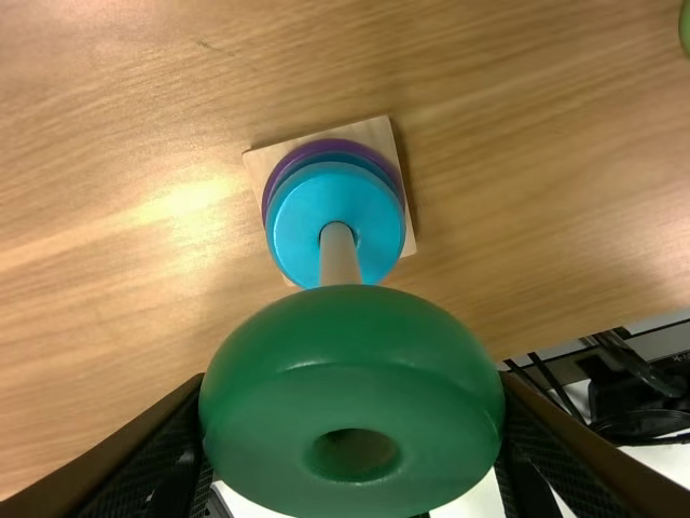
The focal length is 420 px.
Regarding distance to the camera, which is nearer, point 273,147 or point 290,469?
point 290,469

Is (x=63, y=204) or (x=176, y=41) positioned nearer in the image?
(x=176, y=41)

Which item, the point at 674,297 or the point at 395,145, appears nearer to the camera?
the point at 395,145

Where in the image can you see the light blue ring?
(303, 226)

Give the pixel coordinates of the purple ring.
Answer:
(331,146)

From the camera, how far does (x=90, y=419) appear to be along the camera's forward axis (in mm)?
308

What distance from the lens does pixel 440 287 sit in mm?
288

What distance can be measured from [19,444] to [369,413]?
36.4 cm

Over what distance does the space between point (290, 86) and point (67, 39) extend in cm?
12.0

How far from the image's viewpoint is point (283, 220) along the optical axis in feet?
0.584

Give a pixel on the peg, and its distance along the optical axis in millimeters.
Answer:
[340, 258], 147 millimeters

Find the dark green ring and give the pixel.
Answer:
[350,378]

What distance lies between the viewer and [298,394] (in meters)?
0.069

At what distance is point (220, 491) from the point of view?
0.342 metres

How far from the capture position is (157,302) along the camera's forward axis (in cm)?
28.0

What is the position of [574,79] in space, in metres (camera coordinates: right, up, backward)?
(0.133, 0.105, -0.246)

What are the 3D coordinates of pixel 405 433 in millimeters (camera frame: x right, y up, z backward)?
(10, -31, -73)

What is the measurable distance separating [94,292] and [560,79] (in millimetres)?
319

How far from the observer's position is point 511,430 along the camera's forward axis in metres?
0.074

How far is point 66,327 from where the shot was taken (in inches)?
11.09

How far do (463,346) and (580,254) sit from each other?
25.2cm
